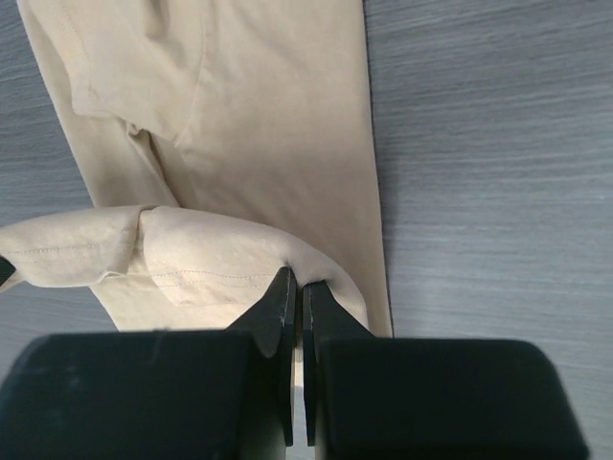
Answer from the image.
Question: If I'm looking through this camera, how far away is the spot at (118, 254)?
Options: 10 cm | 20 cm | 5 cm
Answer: 20 cm

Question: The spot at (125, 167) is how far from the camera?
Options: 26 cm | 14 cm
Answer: 26 cm

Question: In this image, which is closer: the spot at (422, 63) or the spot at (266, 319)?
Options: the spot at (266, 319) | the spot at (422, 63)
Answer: the spot at (266, 319)

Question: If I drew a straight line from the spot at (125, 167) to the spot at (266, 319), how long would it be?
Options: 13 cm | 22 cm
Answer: 22 cm

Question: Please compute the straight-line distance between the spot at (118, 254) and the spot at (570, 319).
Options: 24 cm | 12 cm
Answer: 24 cm

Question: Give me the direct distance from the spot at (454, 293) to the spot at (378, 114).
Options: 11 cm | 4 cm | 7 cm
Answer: 11 cm

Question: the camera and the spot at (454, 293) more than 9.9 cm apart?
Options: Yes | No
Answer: Yes

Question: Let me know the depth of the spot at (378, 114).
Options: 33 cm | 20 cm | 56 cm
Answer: 20 cm

